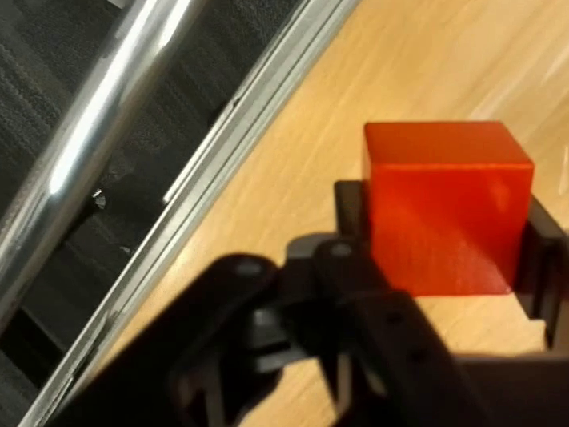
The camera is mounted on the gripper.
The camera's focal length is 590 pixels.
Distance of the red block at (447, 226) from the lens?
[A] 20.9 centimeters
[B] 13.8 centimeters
B

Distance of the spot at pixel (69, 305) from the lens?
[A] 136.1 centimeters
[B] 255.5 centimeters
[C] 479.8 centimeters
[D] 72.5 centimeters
A

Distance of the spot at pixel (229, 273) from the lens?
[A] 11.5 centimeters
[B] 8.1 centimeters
A

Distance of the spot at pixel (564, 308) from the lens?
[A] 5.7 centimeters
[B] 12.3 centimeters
B

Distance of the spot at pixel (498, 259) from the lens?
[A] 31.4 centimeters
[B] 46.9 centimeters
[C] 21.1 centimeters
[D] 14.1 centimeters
D

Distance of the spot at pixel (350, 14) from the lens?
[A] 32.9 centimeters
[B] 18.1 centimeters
B

